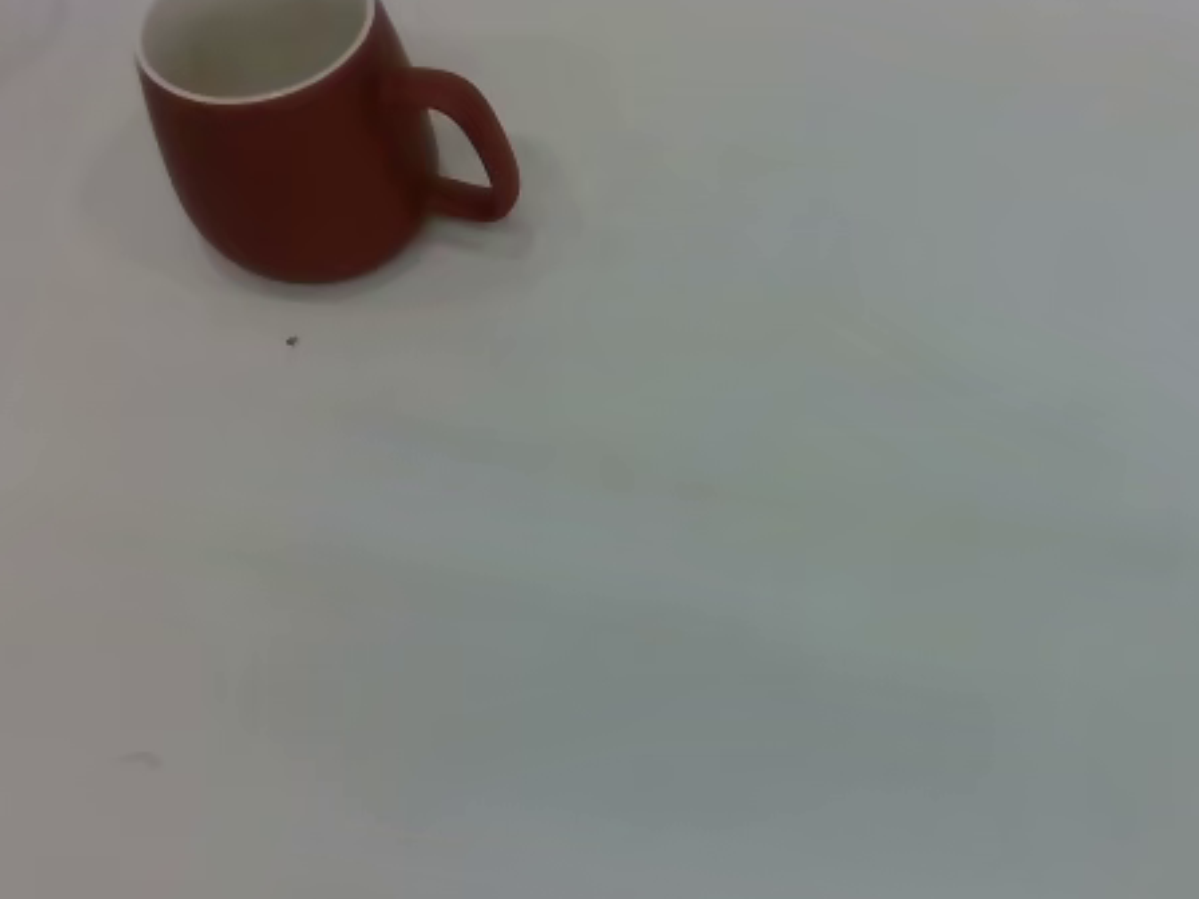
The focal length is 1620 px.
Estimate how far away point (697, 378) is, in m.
0.572
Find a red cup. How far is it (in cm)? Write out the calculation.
Position in the image: (285, 92)
Edges: (167, 162), (411, 66)
Span in the image = sqrt((411 - 167)^2 + (162 - 66)^2) = 262 px
Real span: about 8.9 cm
Distance from the camera = focal length * real span / span in the image = 1620 * 8.9 / 262 = 55.0 cm
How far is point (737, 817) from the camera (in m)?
0.492
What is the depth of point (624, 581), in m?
0.533
